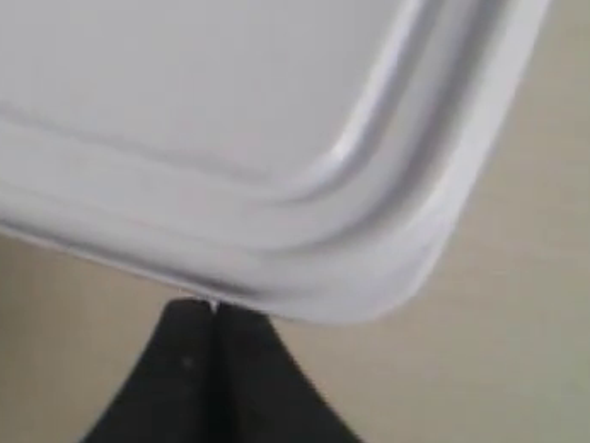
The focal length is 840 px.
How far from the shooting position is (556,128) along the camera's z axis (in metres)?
0.183

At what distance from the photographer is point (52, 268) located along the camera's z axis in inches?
7.40

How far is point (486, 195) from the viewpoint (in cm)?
18.3

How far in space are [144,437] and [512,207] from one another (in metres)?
0.118

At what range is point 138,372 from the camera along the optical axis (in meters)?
0.096

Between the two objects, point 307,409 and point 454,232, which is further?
point 454,232

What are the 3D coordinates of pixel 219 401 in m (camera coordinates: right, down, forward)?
(-0.009, 0.021, 0.102)

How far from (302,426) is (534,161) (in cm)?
11.3

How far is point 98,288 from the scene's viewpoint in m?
0.186

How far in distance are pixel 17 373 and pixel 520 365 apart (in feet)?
0.345

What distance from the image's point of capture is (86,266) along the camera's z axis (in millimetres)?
188

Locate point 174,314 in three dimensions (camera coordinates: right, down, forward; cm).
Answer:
(-1.6, 1.2, 11.3)

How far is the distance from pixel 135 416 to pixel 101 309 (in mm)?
103

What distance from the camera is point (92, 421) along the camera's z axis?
18.2 centimetres

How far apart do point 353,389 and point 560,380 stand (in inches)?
1.56

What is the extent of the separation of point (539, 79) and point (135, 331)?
0.103m

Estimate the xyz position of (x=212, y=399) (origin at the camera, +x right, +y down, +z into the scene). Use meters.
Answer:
(-0.010, 0.021, 0.100)

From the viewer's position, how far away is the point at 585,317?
0.177 metres

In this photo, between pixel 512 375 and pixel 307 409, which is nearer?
pixel 307 409

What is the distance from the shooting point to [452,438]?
0.176 metres
